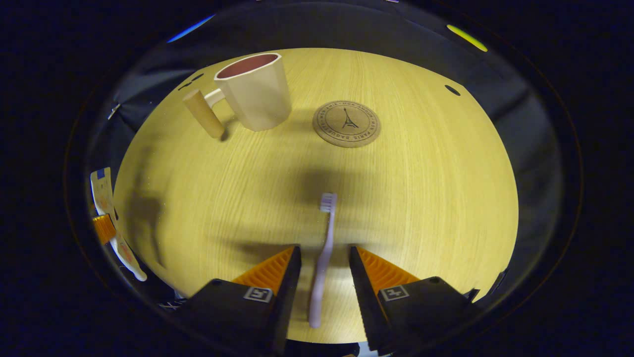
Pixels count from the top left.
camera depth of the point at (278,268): 10.3 cm
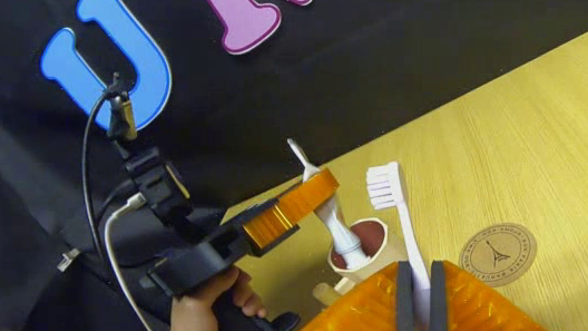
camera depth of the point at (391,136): 66.8 cm
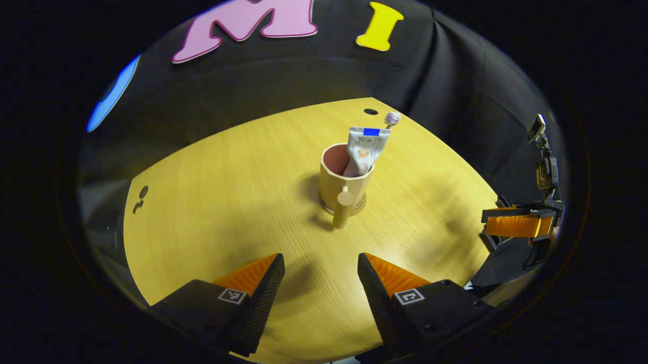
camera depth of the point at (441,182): 34.7 cm
